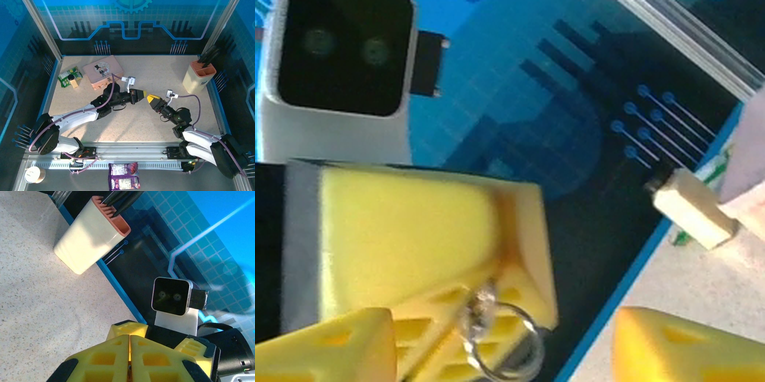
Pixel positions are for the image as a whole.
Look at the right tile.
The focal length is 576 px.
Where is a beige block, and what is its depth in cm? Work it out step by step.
Pixel: (694, 206)
Endpoints: (664, 182), (731, 239)
Apparent size = √((731 − 664)² + (239 − 182)²) = 88 px
Actual size ≈ 9.5 cm
Distance = focal length × actual size ÷ apparent size = 576 × 9.5 ÷ 88 = 62.2 cm
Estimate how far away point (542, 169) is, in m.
0.84
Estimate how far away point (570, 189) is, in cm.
84.3
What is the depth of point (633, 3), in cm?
90.3
